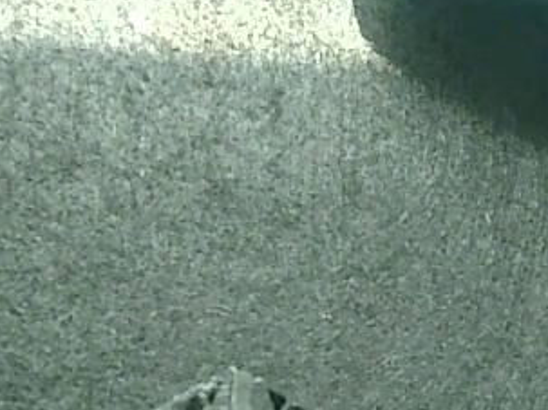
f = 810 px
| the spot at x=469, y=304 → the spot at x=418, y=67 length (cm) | 5 |
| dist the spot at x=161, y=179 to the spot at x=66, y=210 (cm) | 2 |
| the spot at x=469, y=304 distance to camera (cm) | 15 |
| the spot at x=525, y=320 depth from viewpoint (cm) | 15 |
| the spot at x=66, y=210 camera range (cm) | 15 |
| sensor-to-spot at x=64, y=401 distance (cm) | 14 |
